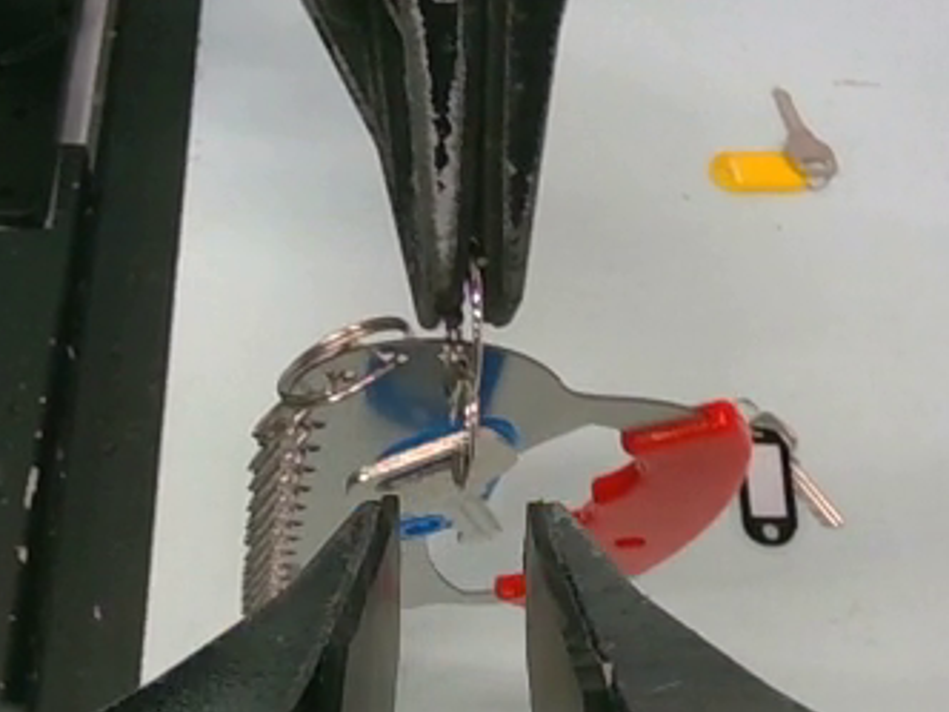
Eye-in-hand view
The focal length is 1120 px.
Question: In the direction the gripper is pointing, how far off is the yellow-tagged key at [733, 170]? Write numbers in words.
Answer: three hundred fifteen millimetres

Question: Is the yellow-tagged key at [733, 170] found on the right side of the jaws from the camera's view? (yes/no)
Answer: yes

